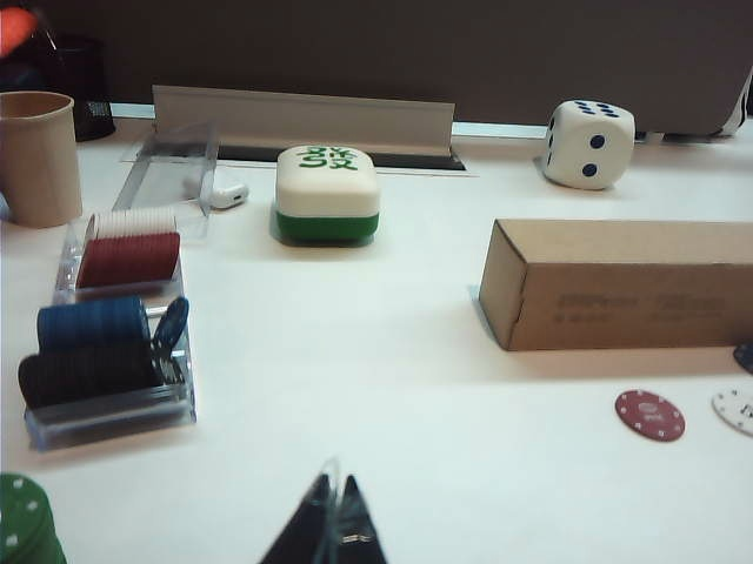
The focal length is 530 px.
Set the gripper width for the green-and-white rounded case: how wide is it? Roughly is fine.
8 cm.
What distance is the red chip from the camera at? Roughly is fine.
31 cm.
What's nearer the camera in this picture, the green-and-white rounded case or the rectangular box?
The rectangular box.
